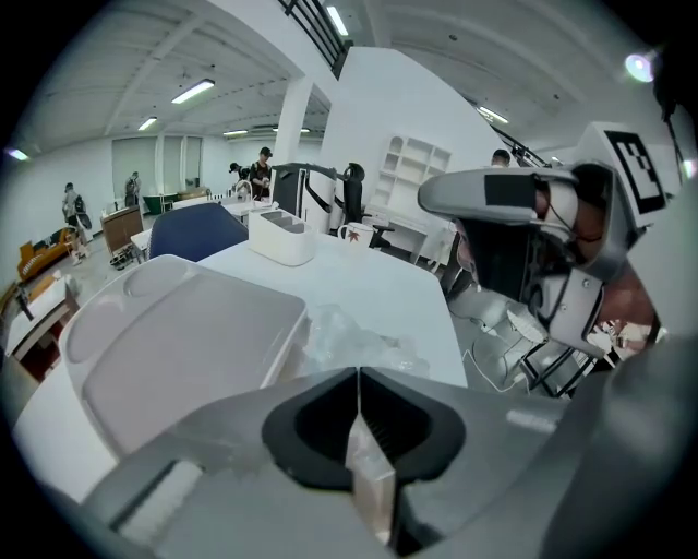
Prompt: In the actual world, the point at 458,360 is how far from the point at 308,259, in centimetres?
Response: 38.9 centimetres

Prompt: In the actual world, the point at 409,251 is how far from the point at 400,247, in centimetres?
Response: 19.7 centimetres

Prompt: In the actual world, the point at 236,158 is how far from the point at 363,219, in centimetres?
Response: 507.8 centimetres

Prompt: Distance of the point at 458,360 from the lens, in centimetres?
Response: 25.2 centimetres

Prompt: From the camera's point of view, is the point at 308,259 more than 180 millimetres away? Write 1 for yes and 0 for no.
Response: 1

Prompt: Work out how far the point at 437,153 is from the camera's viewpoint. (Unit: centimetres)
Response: 189.9 centimetres

